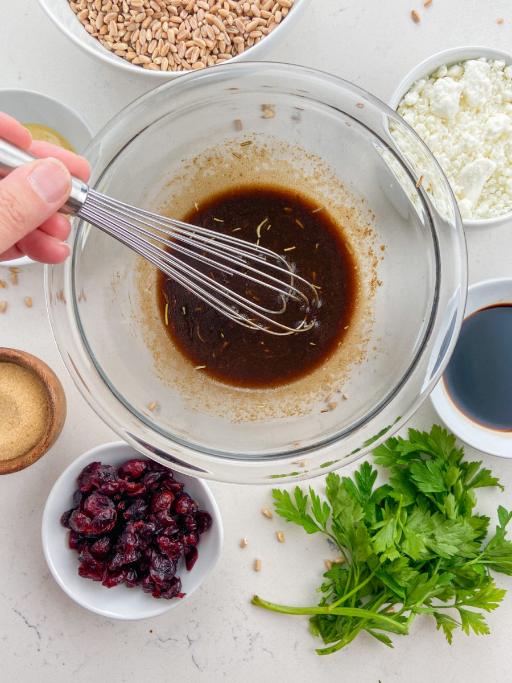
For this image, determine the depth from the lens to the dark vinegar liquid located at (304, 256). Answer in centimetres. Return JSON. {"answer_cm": 46.6}
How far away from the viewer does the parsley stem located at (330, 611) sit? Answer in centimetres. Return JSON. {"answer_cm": 49.0}
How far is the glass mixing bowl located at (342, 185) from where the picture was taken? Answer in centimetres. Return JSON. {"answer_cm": 47.1}
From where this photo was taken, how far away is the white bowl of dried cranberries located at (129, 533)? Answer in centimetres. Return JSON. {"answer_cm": 47.2}
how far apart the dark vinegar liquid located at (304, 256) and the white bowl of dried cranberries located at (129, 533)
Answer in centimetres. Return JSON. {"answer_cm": 18.8}
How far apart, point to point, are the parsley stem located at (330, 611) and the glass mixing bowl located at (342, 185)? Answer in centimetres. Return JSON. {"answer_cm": 25.2}
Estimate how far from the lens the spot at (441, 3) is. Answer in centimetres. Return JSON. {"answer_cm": 49.8}
